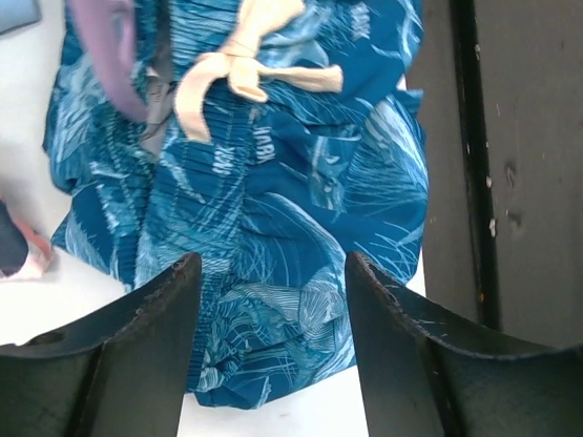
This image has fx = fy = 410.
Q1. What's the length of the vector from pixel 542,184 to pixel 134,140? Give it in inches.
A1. 9.2 in

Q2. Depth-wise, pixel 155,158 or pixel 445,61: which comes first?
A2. pixel 155,158

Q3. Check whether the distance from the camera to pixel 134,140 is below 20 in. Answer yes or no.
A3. yes

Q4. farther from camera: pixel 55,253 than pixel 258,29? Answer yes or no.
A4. yes

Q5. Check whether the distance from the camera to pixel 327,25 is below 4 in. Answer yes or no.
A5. no

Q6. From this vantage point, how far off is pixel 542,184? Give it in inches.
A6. 9.6 in

